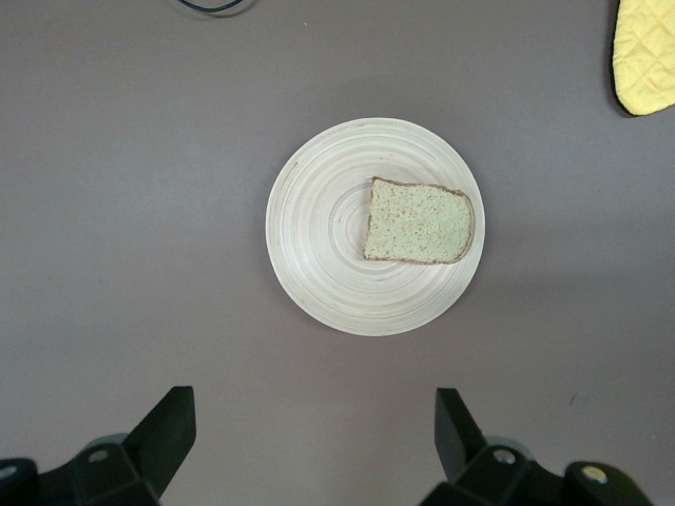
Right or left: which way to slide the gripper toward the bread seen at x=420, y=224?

right

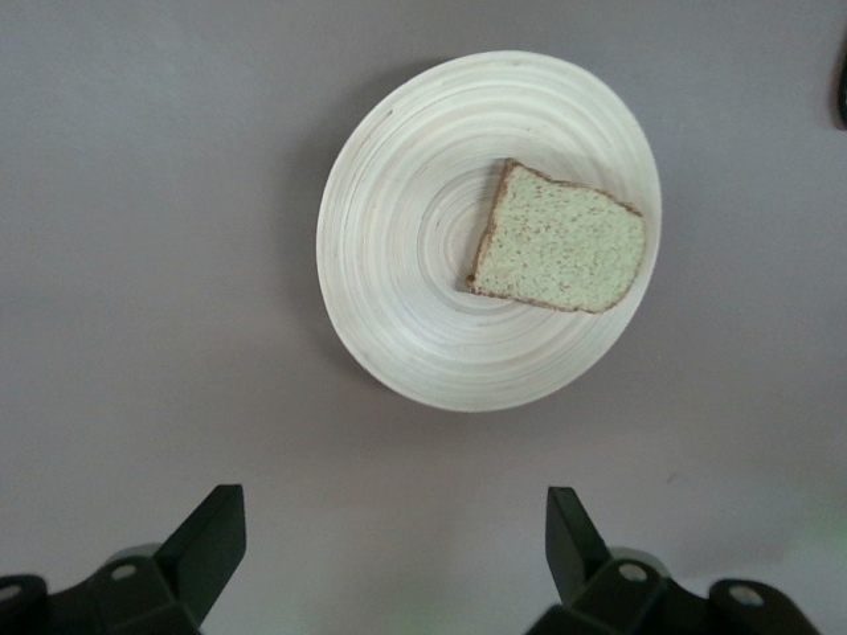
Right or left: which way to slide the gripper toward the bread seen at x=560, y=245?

right

